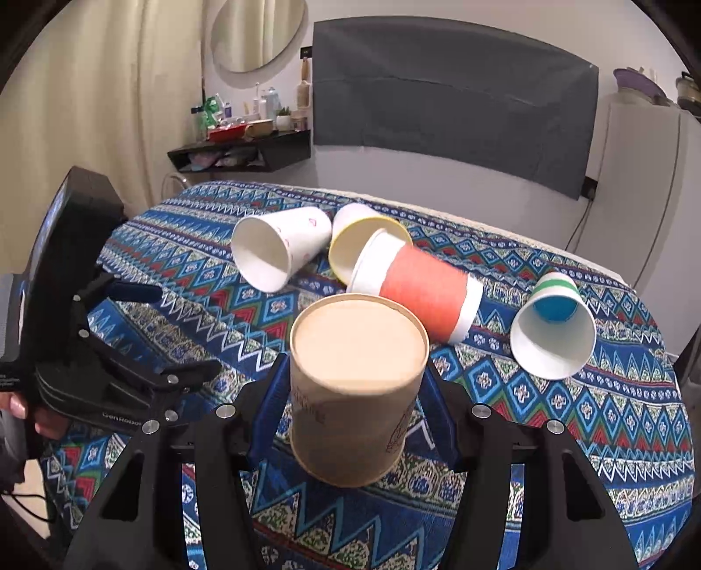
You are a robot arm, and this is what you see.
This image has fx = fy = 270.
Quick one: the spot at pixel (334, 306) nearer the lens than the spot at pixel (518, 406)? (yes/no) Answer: yes
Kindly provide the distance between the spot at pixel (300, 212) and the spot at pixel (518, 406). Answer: 262 mm
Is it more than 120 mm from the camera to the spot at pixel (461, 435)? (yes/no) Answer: no
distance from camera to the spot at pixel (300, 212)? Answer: 262 mm
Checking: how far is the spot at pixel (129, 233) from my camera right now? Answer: 371 mm
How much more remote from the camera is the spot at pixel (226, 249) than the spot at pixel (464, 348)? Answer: 113 mm
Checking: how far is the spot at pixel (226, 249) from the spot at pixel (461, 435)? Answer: 329 mm
